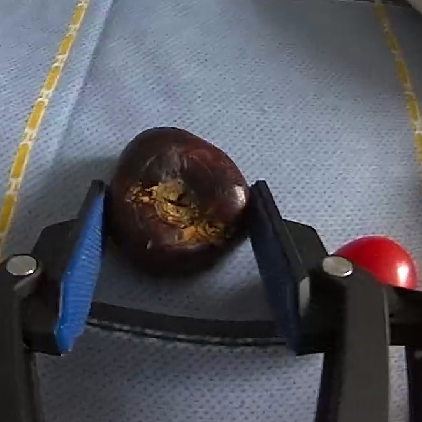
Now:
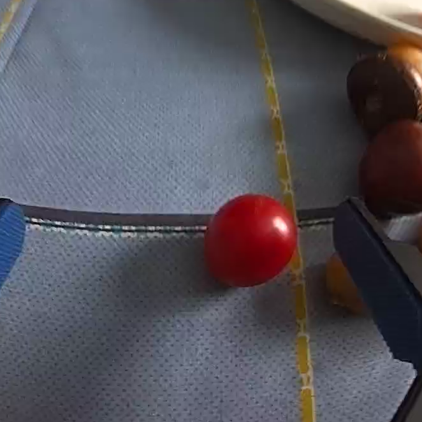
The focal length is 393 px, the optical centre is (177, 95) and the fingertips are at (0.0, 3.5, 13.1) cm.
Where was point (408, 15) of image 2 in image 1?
out of view
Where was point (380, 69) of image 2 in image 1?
out of view
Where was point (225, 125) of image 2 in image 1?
[375, 187]
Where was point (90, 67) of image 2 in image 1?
[201, 99]
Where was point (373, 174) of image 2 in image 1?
out of view
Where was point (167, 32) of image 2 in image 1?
[291, 52]
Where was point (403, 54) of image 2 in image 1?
out of view
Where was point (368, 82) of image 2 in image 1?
out of view
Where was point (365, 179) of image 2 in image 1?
out of view
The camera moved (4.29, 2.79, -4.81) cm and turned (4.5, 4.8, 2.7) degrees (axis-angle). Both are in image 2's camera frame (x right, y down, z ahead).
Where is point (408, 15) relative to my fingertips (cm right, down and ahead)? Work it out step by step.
Same point in image 1: out of view, so can't triangulate
Depth ≈ 24.3 cm
Right of the camera ≈ 16.6 cm
Down from the camera ≈ -5.8 cm
Offset = (right, down, depth) - fingertips = (16.6, -5.8, 24.3) - (0.0, 3.5, 13.1) = (16.6, -9.3, 11.2) cm
Between the fingers? no
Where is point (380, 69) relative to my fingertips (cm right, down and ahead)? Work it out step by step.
Same point in image 1: out of view, so can't triangulate
Depth ≈ 16.2 cm
Right of the camera ≈ 9.2 cm
Down from the camera ≈ -1.2 cm
Offset = (right, down, depth) - fingertips = (9.2, -1.2, 16.2) - (0.0, 3.5, 13.1) = (9.2, -4.7, 3.1) cm
Between the fingers? no
